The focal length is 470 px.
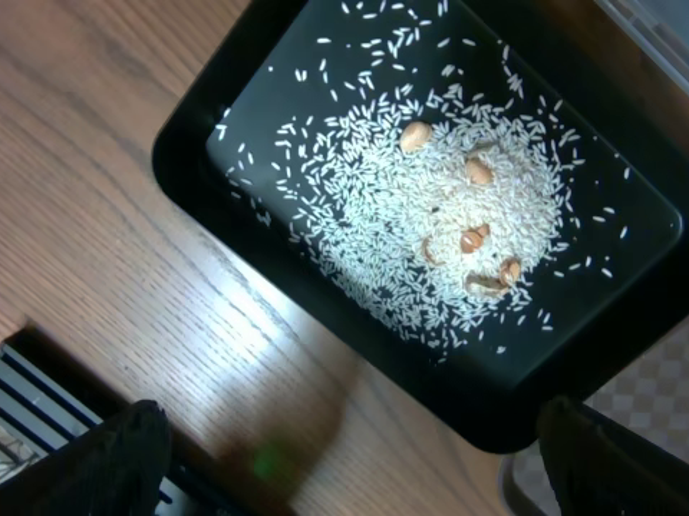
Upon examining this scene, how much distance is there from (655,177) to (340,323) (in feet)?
0.634

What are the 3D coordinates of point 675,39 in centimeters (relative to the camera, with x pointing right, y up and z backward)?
(17.0, 11.2, -23.5)

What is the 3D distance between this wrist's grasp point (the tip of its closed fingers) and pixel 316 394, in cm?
23.3

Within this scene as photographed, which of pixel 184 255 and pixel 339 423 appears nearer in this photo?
pixel 184 255

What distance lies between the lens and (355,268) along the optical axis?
28.8cm

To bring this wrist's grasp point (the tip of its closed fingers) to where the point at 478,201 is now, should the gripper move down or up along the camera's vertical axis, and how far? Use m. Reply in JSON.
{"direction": "up", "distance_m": 0.065}

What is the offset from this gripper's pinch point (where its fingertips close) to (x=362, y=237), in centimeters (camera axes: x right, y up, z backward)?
(1.1, 4.6, -18.7)

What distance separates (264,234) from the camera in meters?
0.286

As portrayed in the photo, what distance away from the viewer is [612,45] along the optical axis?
244mm

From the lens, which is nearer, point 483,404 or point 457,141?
point 457,141

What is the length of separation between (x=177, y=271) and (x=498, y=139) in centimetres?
21.3

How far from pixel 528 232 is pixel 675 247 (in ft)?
0.281

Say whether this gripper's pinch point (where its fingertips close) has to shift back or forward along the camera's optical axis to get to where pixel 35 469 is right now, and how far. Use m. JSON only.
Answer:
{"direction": "back", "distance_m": 0.027}

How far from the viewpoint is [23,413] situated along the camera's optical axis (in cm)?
32.5

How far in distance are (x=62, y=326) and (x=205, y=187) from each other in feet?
0.494

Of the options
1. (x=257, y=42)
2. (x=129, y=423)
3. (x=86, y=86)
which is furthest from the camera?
(x=86, y=86)

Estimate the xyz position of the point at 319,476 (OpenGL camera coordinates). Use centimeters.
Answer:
(-1.8, -15.9, -33.8)

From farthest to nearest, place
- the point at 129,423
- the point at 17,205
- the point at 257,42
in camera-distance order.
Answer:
the point at 17,205, the point at 257,42, the point at 129,423

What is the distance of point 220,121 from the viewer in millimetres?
271

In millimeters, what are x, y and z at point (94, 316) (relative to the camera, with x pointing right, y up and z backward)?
(-171, -40, -318)

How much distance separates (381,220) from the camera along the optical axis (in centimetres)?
27.8

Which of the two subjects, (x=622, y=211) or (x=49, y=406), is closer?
(x=622, y=211)

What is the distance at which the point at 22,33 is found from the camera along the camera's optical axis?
270mm

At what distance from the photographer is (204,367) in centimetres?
32.2

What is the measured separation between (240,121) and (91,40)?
0.320 feet

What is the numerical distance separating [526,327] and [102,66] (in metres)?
0.298

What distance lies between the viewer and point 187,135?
255 mm
